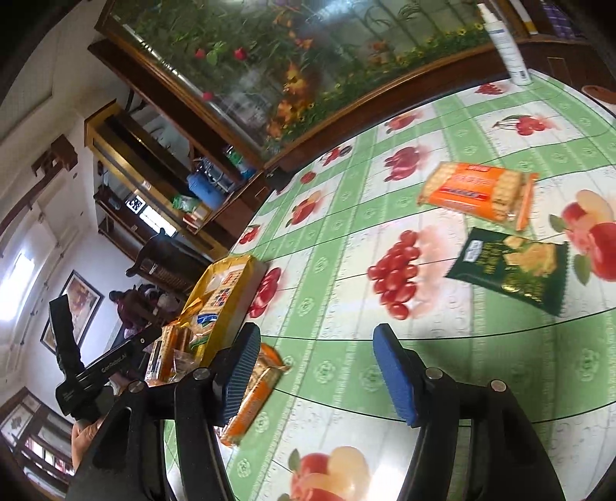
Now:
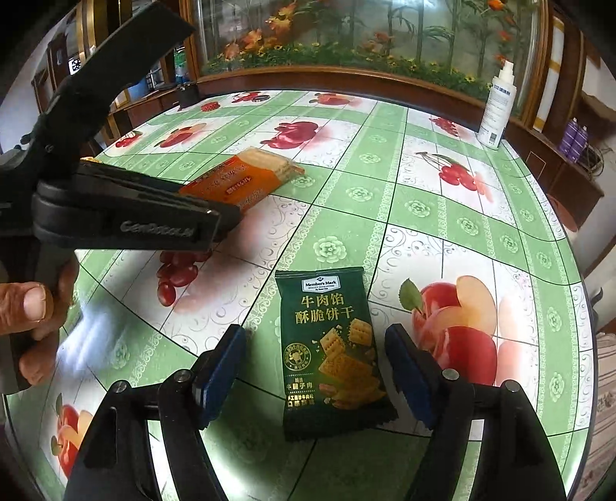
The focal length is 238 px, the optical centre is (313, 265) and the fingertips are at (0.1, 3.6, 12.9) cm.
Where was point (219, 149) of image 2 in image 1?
[355, 201]
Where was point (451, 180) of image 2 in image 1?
[527, 131]
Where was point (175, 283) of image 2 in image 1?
[402, 301]
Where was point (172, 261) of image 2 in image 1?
[388, 288]
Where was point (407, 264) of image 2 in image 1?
[544, 206]
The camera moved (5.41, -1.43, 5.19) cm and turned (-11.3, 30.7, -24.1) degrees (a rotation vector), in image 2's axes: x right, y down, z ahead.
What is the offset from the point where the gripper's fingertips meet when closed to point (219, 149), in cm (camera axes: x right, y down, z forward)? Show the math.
Same point in image 1: (355, 201)
Lens distortion: too large to triangulate
Estimated depth ≈ 25.0 cm
Right of the camera ≈ -11.6 cm
Down from the camera ≈ -14.2 cm
Offset = (right, down, depth) - fingertips = (-11.6, -14.2, 25.0) - (0.1, 3.6, 12.9) = (-11.7, -17.8, 12.1) cm
If I closed now, would that point be between the fingertips? no
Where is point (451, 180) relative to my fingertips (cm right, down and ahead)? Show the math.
Same point in image 1: (527, 131)
Lens distortion: too large to triangulate
Estimated depth ≈ 21.1 cm
Right of the camera ≈ 14.7 cm
Down from the camera ≈ -9.1 cm
Offset = (right, down, depth) - fingertips = (14.7, -9.1, 21.1) - (0.1, 3.6, 12.9) = (14.6, -12.7, 8.2) cm
If I closed now, would that point be between the fingertips? no
